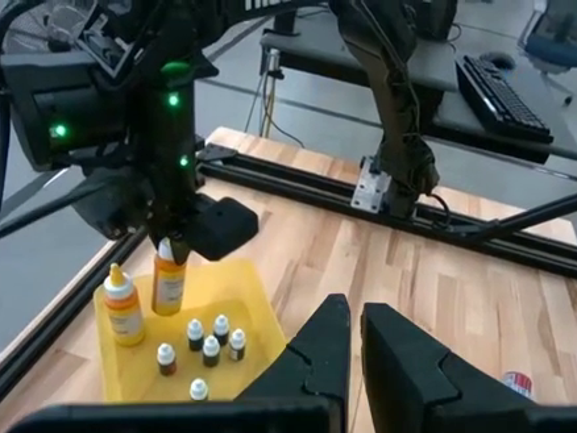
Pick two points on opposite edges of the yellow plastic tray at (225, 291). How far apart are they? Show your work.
True size: about 21.2 cm
Opposite edges: (100, 344), (278, 324)
Apparent size = sqrt((278 - 100)^2 + (344 - 324)^2) = 179 px
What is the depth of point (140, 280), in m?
0.555
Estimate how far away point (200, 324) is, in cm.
49.7
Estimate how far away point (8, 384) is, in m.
0.445
